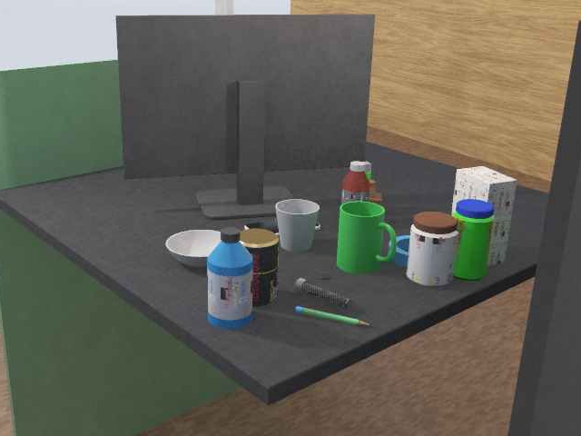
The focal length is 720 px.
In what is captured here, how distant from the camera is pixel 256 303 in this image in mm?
1173

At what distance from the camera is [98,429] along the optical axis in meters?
2.069

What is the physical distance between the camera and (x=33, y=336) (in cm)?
183.6

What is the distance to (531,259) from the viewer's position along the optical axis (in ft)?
4.588

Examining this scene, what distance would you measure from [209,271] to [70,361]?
1.013 metres

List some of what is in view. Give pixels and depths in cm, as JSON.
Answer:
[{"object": "cup", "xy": [296, 224], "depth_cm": 136.3}, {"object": "mug", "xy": [362, 237], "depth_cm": 128.4}, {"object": "jar", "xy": [473, 238], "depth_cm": 126.4}, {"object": "monitor", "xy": [242, 99], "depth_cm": 151.0}]

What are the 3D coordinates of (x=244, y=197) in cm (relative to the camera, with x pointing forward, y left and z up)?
(158.9, 10.1, 4.5)

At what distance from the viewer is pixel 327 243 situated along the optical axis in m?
1.433

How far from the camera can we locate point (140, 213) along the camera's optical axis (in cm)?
155.7

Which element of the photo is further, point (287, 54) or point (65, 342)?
point (65, 342)

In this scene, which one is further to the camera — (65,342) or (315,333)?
(65,342)

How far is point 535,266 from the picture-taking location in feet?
4.535

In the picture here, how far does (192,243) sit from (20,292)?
0.648m

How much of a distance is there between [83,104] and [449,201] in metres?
0.907

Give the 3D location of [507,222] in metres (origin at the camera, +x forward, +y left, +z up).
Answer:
(1.344, -0.395, -0.007)

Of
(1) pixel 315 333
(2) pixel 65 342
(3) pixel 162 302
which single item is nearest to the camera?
(1) pixel 315 333

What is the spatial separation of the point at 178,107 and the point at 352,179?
0.392m

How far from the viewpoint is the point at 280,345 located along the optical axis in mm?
1068
